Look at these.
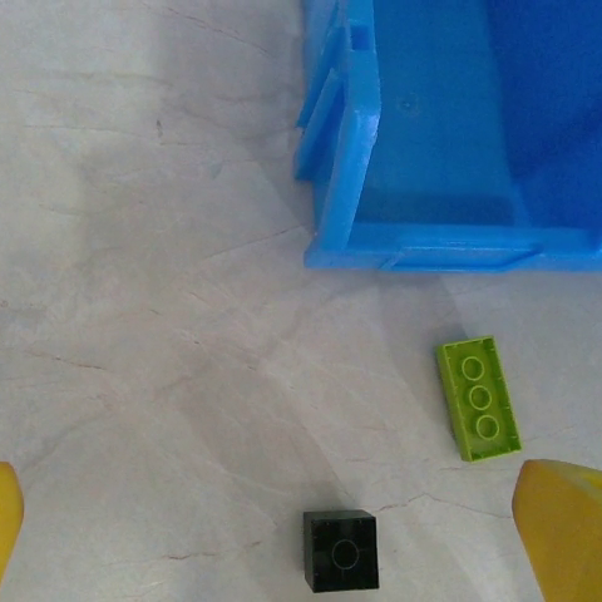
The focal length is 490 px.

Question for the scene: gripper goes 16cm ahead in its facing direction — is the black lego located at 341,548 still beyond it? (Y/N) N
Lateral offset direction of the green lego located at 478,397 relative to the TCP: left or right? right
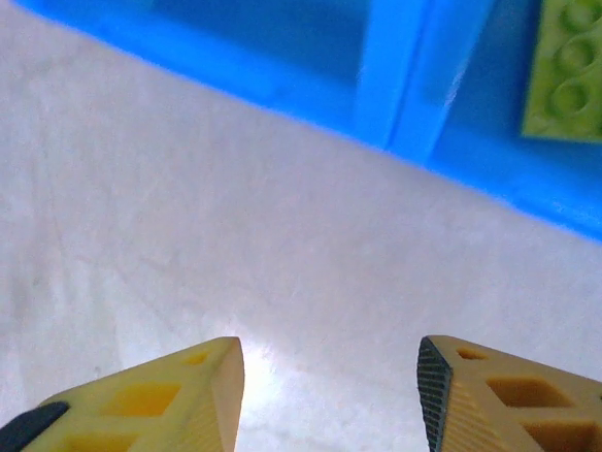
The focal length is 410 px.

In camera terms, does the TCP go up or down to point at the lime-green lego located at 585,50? up
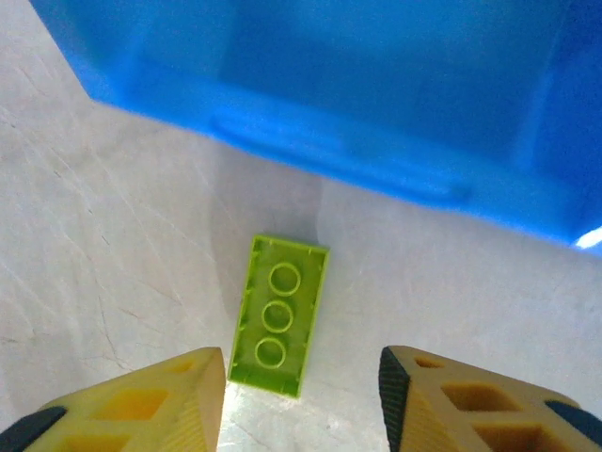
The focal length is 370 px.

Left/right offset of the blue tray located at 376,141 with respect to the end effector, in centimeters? 2.0 to the right
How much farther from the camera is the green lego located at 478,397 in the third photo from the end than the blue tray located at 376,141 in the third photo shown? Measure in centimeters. 17.0
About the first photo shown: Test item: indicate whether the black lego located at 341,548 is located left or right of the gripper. right
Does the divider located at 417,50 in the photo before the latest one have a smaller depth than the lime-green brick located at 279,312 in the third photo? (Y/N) Y
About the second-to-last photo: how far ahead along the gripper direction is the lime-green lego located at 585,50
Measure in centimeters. 9.3
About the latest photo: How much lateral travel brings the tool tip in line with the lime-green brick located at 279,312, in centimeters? 0.9 to the left
